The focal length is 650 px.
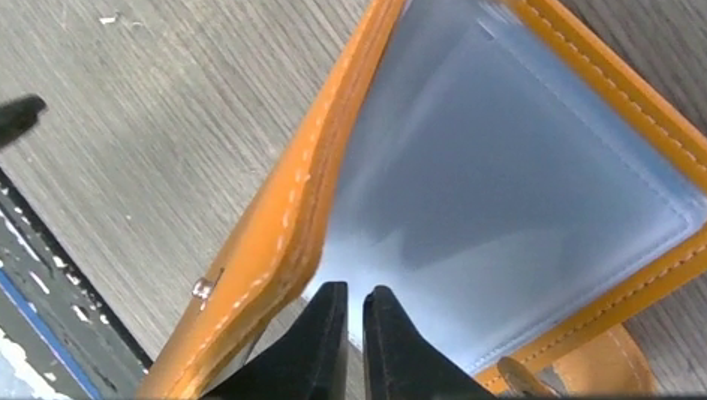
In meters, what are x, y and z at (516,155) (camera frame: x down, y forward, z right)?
(-0.009, 0.128, 0.032)

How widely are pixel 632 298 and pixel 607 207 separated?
0.068 feet

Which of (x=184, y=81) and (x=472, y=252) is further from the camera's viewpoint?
(x=184, y=81)

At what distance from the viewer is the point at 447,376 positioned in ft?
0.294

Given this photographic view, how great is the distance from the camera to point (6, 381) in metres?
0.380

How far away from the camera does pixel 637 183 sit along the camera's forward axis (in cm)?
11.8

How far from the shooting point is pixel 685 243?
0.386 feet

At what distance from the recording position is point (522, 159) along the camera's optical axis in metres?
0.128

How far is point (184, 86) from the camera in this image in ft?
0.587

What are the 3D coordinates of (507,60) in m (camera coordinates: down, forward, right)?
(-0.026, 0.121, 0.029)

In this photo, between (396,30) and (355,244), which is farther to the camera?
(355,244)

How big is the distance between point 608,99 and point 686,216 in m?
0.026

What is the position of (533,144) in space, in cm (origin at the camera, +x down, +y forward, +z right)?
(-1.1, 12.5, 3.5)

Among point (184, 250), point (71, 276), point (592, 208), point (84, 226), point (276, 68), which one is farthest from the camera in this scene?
point (71, 276)

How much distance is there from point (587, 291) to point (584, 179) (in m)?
0.025

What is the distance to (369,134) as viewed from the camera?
0.472 feet

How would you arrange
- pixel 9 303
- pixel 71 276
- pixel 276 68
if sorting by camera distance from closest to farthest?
1. pixel 276 68
2. pixel 71 276
3. pixel 9 303

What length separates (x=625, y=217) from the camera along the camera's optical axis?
0.122 metres

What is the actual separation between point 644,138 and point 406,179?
51mm

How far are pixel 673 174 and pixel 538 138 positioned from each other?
2.5 centimetres

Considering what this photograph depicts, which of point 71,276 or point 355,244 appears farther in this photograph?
point 71,276

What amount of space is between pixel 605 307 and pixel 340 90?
71mm

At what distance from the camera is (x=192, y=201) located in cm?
20.3
